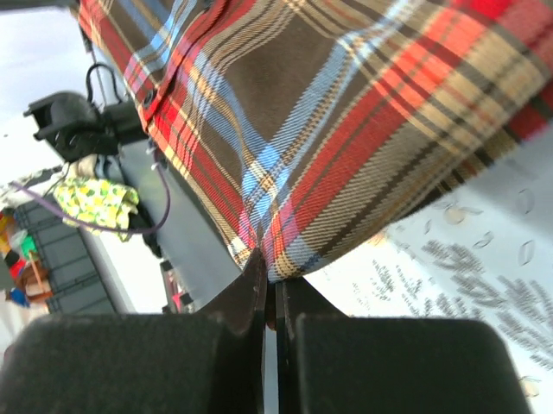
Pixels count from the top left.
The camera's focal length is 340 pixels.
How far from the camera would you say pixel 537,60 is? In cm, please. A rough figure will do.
9cm
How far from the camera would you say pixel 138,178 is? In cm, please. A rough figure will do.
79cm
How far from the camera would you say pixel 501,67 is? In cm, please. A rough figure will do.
9cm
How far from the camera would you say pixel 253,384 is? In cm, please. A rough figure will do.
6cm
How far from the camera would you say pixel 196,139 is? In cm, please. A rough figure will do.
17cm
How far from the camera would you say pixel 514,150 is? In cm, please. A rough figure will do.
14cm
